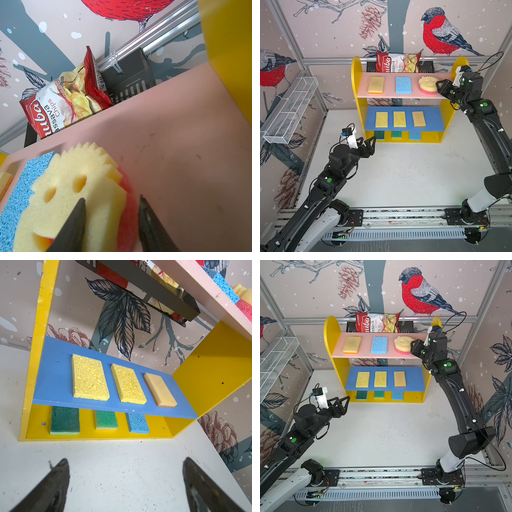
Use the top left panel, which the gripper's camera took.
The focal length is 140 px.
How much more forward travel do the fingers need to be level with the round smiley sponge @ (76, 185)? About 1.9 centimetres
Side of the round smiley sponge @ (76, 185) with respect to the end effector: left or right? Left
